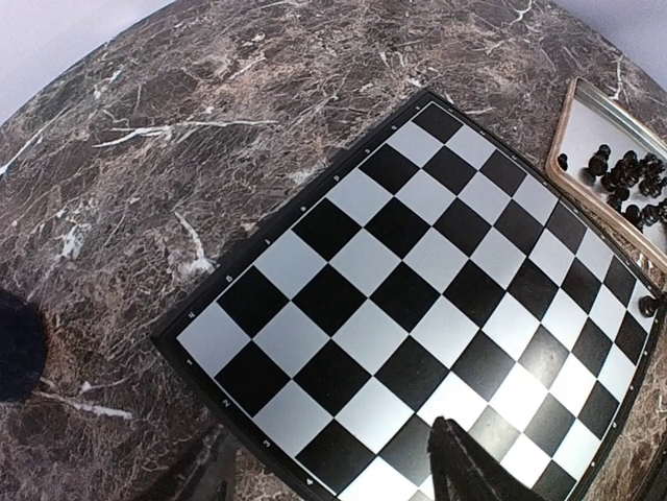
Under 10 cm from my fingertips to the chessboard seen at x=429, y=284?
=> no
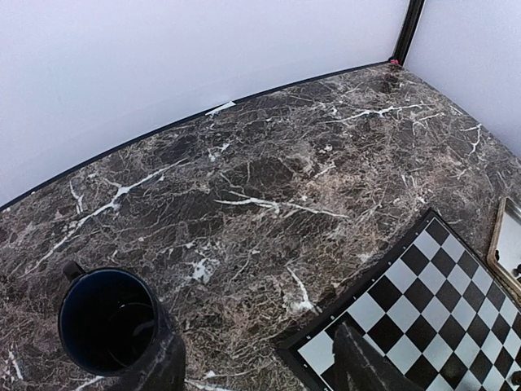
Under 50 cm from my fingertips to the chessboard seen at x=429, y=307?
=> yes
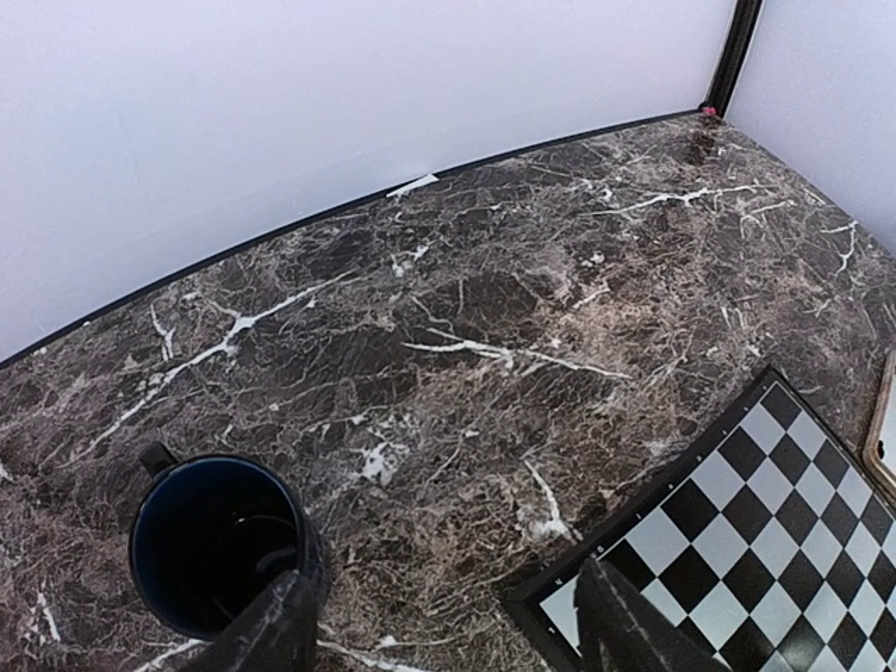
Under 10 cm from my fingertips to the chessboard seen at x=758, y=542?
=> no
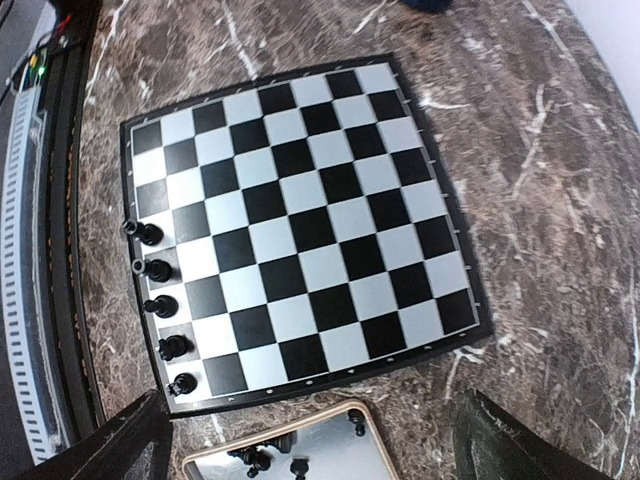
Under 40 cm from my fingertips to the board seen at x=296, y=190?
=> yes
